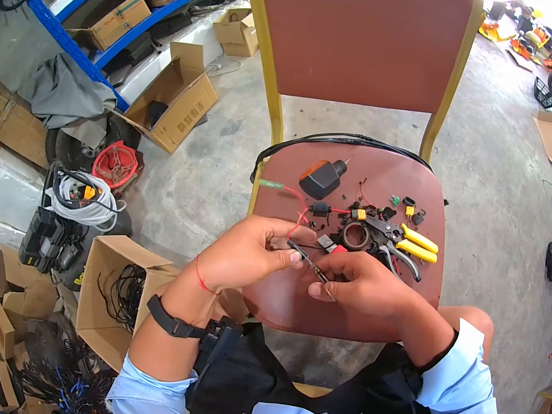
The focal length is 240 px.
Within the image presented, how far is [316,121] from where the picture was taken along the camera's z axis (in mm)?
1018

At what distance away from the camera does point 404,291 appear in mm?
246

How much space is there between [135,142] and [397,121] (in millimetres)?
1328

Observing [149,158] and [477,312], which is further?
[149,158]

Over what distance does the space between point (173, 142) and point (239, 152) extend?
341mm

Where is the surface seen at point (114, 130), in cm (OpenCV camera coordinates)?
(-84.1, -40.4, 99.3)

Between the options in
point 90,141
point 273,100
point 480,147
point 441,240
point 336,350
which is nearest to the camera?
point 441,240

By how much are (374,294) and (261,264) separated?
13.4 centimetres

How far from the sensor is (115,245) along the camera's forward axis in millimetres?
686

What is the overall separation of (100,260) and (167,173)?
1.732 ft

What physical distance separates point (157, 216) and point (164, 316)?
0.861 meters

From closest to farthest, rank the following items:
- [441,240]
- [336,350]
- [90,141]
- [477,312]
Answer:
1. [477,312]
2. [441,240]
3. [336,350]
4. [90,141]

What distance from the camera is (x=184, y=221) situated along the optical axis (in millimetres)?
968

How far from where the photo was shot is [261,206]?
18.52 inches

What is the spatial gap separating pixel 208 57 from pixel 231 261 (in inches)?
56.90

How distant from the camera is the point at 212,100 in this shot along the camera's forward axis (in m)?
1.116

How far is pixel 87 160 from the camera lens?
3.238ft

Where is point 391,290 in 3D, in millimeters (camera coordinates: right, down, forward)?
(135, 98, 246)

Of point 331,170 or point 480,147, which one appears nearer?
point 331,170

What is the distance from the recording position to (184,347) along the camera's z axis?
0.829 ft

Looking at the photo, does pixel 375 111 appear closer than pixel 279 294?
No

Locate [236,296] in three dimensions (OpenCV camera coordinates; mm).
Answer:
(-87, 194, 492)

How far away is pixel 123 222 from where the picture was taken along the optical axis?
843 mm
